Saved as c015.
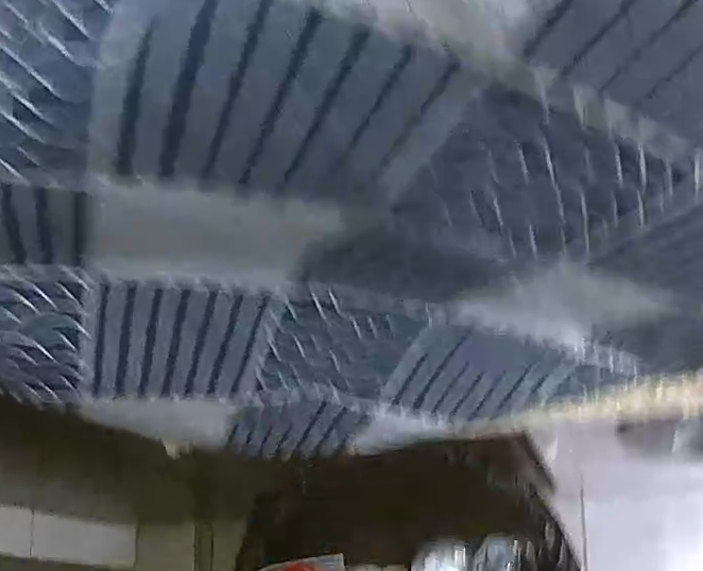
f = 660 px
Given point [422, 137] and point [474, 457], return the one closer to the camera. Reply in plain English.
Looks like point [422, 137].
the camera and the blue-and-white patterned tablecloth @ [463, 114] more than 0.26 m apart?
No
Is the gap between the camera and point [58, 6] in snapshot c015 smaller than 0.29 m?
Yes
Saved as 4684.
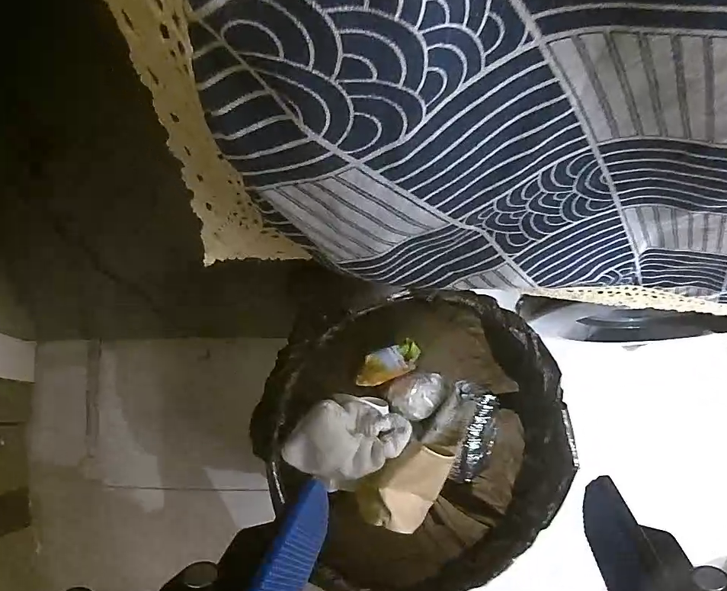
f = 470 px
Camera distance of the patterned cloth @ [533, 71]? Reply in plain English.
About 0.135 m.
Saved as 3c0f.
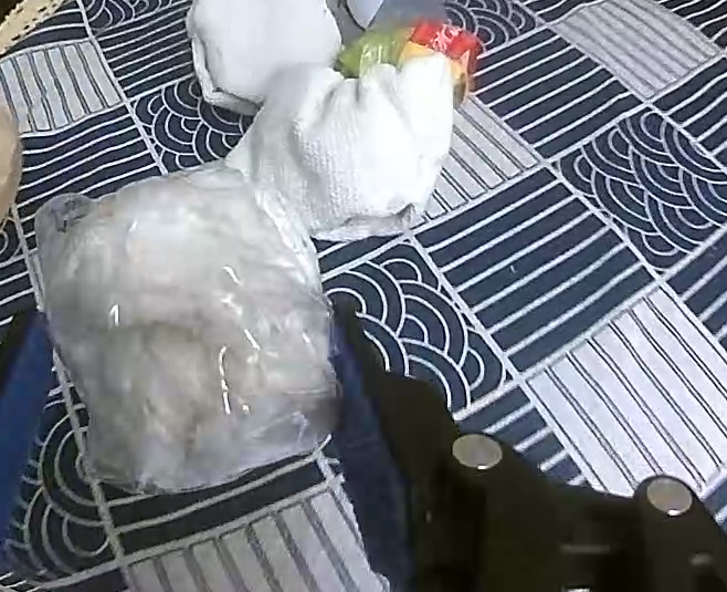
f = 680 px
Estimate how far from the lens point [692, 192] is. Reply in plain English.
Looks like 0.278 m.
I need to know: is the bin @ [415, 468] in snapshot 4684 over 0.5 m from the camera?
No
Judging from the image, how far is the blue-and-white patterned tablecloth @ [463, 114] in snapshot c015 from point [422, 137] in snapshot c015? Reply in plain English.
~0.013 m
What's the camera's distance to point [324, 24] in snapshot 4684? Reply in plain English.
The camera is 0.099 m from point [324, 24] in snapshot 4684.
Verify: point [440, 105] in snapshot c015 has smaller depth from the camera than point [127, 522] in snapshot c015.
Yes
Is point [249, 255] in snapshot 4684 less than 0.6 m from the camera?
Yes
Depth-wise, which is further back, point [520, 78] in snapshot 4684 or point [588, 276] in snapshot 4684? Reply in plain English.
Point [588, 276] in snapshot 4684 is further away.
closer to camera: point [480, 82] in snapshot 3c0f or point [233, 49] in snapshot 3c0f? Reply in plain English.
It looks like point [233, 49] in snapshot 3c0f is nearer.
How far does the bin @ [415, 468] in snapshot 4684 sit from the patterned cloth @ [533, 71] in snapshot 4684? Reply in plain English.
Estimated: 0.316 m.
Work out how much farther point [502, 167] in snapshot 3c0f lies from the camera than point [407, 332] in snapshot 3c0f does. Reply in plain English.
Estimated 0.041 m.
